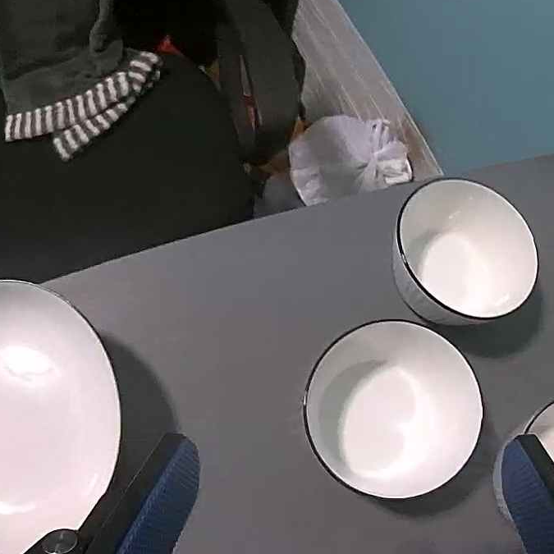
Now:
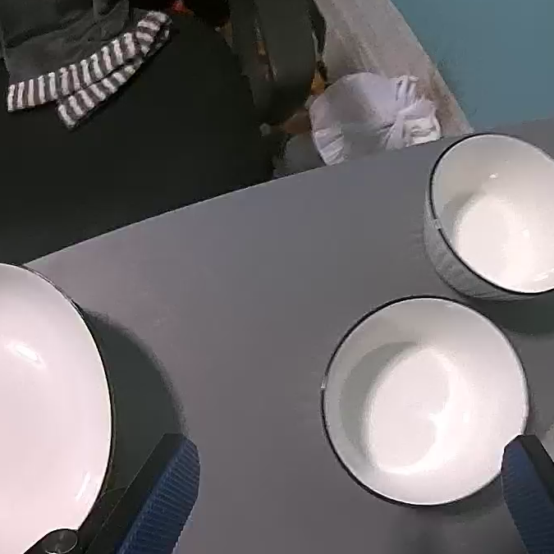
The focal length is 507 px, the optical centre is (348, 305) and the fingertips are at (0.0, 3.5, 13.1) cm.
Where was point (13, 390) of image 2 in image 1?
[28, 397]
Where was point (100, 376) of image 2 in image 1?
[111, 384]
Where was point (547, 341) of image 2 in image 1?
[502, 362]
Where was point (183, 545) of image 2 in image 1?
[183, 544]
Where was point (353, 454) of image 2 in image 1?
[332, 459]
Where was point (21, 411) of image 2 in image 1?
[36, 417]
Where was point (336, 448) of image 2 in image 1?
[319, 453]
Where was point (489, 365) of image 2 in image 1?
[450, 382]
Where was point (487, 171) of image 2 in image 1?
[449, 212]
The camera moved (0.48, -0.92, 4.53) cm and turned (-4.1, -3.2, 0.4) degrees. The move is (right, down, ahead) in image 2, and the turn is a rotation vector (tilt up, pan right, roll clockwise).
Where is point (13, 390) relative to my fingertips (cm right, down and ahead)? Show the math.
Same point in image 1: (28, 397)
Lens distortion: large, but it mostly cancels out here
Without the rotation = (28, 397) rotated by (4.1, 3.2, -0.4) degrees = (70, 360)
Parallax in x = 70 - 13 = 57 px
Pixels from centre = 70 - 348 = -278 px
Depth = (focal length · move right - pixels from centre · move ahead) / parallax = (507 · 0.48 - (-278) · 4.53) / 57 = (243.36 - (-1259.34)) / 57 = 1502.7 / 57 = 26.4 cm
Right of the camera ≈ -21.0 cm
Down from the camera ≈ 5.3 cm
Offset = (right, down, depth) - fingertips = (-21.0, 5.3, 26.4) - (0.0, 3.5, 13.1) = (-21.0, 1.8, 13.3) cm
Would closing now pinch that exact spot? no
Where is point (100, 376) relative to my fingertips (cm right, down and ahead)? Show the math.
Same point in image 1: (111, 384)
Lens distortion: large, but it mostly cancels out here
Without the rotation = (111, 384) rotated by (4.1, 3.2, -0.4) degrees = (147, 347)
Parallax in x = 147 - 100 = 47 px
Pixels from centre = 147 - 348 = -201 px
Depth = (focal length · move right - pixels from centre · move ahead) / parallax = (507 · 0.48 - (-201) · 4.53) / 47 = (243.36 - (-910.53)) / 47 = 1153.89 / 47 = 24.6 cm
Right of the camera ≈ -13.3 cm
Down from the camera ≈ 3.8 cm
Offset = (right, down, depth) - fingertips = (-13.3, 3.8, 24.6) - (0.0, 3.5, 13.1) = (-13.3, 0.3, 11.5) cm
Would closing now pinch that exact spot? no
